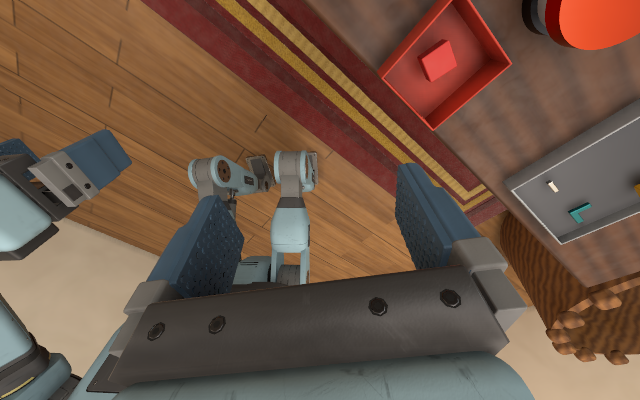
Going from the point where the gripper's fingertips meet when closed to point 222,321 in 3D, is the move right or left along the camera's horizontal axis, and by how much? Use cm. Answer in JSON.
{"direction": "left", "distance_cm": 2.2}

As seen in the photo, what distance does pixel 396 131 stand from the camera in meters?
1.211

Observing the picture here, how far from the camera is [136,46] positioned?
1065 mm

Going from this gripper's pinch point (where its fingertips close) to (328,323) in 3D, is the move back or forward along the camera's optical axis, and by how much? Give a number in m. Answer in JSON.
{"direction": "back", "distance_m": 0.074}

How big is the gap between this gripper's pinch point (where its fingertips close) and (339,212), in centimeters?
151.8

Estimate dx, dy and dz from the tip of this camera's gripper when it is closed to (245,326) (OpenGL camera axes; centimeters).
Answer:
(-1.5, -3.0, 7.1)

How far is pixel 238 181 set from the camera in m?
1.039

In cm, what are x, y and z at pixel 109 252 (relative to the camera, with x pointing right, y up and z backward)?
(-174.0, -43.4, -189.4)

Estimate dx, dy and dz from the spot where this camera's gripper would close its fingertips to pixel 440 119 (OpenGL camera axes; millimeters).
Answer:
(209, 140, -258)

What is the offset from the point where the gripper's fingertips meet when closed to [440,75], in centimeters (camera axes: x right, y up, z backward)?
(18.8, 19.3, -21.8)

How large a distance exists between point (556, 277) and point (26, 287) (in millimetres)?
3141

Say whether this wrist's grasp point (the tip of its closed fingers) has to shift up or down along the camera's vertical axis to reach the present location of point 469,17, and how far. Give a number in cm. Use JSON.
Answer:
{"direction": "up", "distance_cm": 25.6}

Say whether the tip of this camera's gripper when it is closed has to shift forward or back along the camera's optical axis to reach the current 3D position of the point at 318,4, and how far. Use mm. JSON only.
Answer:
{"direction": "forward", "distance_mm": 208}

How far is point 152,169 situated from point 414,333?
1.842 metres

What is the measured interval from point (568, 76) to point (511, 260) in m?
1.549

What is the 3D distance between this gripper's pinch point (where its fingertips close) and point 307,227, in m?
0.719

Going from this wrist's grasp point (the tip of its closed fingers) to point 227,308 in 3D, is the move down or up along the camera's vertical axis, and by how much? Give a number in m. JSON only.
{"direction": "down", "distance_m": 0.027}

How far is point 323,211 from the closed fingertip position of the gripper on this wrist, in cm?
151.4

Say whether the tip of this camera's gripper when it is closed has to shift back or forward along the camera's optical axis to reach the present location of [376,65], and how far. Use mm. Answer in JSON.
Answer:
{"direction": "forward", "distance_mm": 253}

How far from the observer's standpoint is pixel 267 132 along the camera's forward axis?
1292mm
